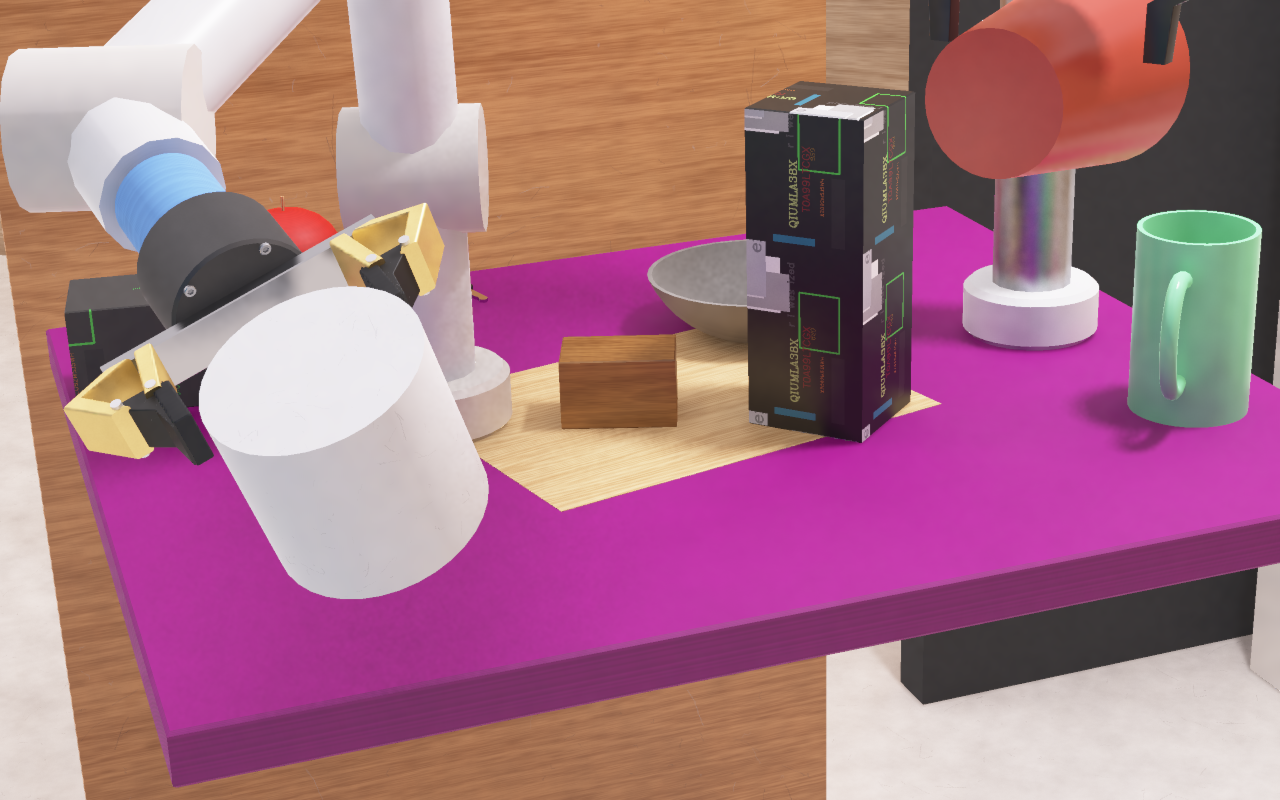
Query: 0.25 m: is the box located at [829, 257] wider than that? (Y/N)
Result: N
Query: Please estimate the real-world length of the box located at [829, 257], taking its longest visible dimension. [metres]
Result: Measured end to end, the box located at [829, 257] is approximately 0.21 m.
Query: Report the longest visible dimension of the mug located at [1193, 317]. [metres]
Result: The object referred to as the mug located at [1193, 317] is roughly 0.13 m long.
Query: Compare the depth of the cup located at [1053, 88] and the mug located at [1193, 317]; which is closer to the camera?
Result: Weighing the cup located at [1053, 88] against the mug located at [1193, 317] for camera distance, the nearer is the cup.
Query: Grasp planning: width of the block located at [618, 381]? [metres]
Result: The estimated width of the block located at [618, 381] is 0.07 m.
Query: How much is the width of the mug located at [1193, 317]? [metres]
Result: To grasp the mug located at [1193, 317], the gripper must open about 0.07 m.
